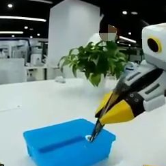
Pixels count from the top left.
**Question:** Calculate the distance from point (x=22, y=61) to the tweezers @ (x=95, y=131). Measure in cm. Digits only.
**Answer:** 159.5

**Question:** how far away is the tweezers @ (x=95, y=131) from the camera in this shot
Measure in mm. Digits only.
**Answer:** 213

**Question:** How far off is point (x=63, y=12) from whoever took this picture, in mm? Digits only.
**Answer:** 3144

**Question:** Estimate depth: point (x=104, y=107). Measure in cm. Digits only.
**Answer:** 21.3

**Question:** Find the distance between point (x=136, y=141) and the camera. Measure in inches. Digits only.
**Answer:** 14.2

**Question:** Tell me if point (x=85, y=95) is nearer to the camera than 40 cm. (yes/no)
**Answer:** no

